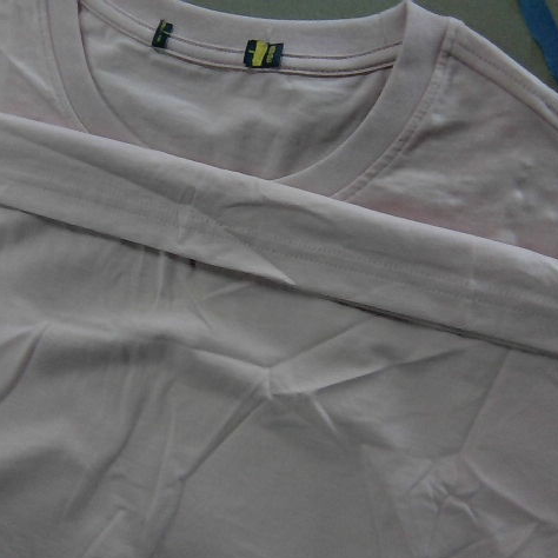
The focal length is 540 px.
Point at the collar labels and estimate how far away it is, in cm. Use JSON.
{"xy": [263, 53], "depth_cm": 24.8}
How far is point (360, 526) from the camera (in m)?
0.248
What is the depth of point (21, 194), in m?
0.277
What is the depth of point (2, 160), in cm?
27.8
